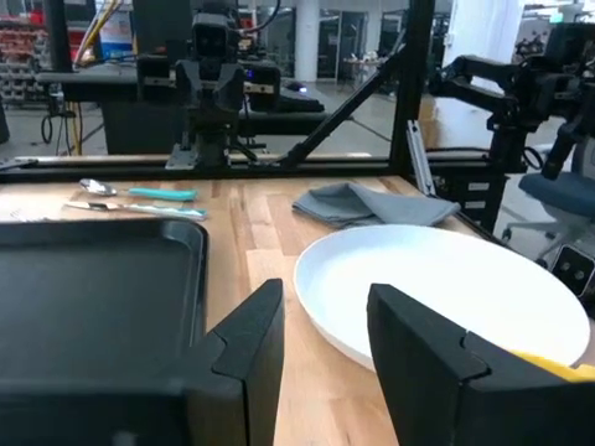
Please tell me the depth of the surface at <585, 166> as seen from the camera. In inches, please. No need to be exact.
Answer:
109 inches
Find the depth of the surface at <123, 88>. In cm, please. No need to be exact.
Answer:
79 centimetres
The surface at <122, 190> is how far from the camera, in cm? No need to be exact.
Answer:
65 centimetres
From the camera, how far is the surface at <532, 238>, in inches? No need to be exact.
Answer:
109 inches
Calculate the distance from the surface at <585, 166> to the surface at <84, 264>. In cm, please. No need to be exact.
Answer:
324 centimetres
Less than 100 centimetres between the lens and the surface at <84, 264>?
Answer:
yes
